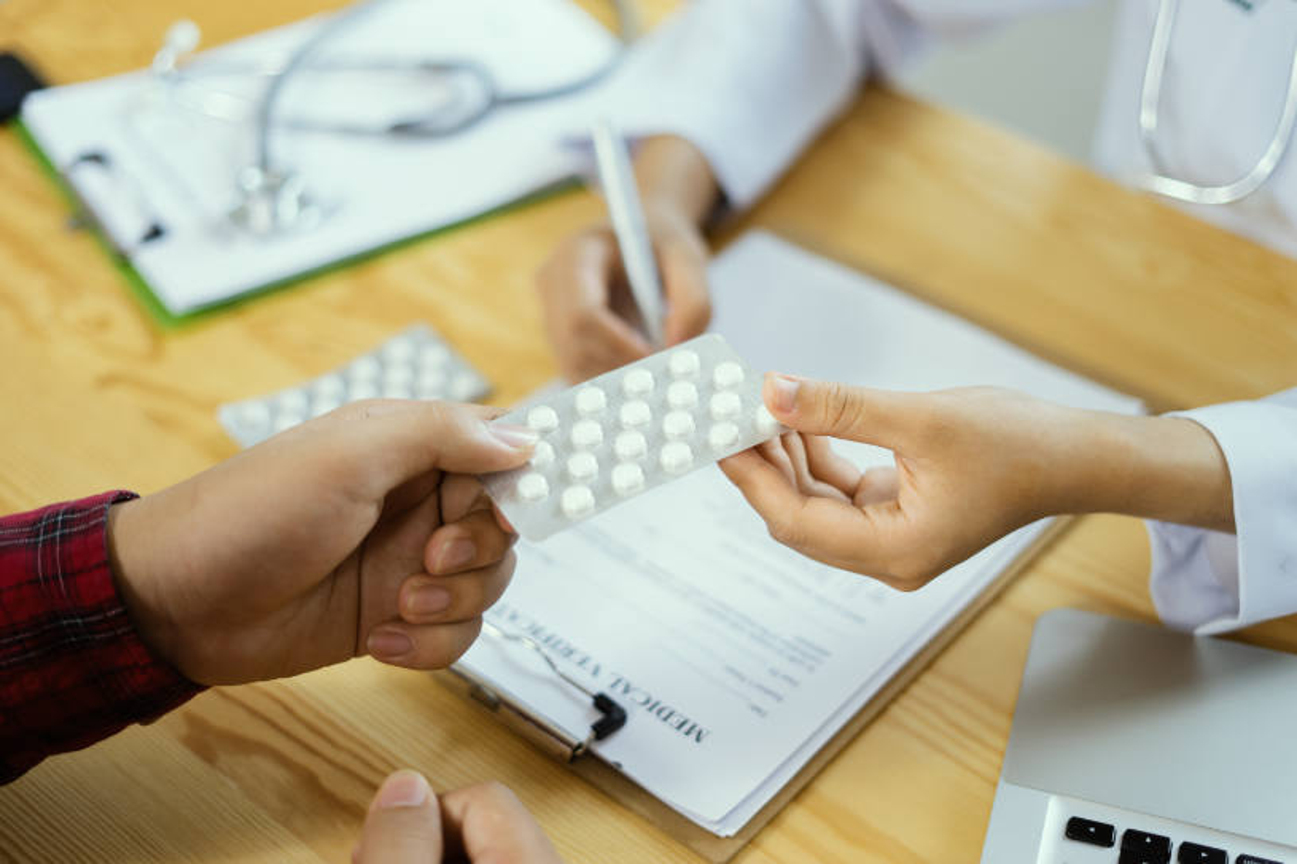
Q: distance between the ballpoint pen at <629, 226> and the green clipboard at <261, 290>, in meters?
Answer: roughly 0.191 meters
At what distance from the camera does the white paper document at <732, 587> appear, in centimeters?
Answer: Around 81.6 centimeters.
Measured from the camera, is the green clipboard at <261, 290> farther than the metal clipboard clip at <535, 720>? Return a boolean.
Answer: true
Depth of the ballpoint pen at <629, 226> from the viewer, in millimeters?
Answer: Estimated at 889 millimeters.
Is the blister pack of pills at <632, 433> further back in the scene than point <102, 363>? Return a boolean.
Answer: false
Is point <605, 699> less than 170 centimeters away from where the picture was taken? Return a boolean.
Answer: true
